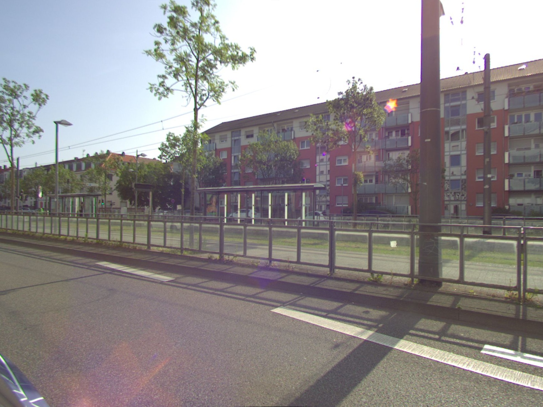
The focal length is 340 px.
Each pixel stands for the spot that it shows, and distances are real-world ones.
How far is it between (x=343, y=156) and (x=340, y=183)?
3.58m

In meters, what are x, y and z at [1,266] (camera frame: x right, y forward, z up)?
(-6.74, 8.59, -1.54)

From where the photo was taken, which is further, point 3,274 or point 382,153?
point 382,153

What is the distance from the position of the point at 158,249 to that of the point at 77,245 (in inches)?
155

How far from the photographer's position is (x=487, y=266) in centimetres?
673

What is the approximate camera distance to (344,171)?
144ft

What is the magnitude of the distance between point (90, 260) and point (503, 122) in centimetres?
3842

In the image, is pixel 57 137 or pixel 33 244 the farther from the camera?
pixel 57 137

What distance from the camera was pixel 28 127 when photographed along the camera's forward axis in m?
19.7

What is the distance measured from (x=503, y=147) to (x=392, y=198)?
40.7 ft

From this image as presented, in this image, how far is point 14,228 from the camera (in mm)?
15633

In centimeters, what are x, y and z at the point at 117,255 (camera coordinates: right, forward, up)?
(-410, 911, -136)

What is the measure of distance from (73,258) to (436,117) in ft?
32.1

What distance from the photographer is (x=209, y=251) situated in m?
8.20

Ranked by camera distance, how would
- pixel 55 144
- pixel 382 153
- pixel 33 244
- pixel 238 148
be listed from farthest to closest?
pixel 238 148 → pixel 382 153 → pixel 55 144 → pixel 33 244

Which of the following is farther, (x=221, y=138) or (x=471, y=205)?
(x=221, y=138)

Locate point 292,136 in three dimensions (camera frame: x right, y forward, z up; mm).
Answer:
(3008, 48829, 9345)

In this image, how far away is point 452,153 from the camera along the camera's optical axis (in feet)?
120

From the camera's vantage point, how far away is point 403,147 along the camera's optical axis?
39451 millimetres

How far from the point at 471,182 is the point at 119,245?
35872mm

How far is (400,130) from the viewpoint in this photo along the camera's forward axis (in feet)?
133

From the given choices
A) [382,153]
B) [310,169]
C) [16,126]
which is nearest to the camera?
[16,126]

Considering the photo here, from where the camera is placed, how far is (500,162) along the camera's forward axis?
33.7 metres
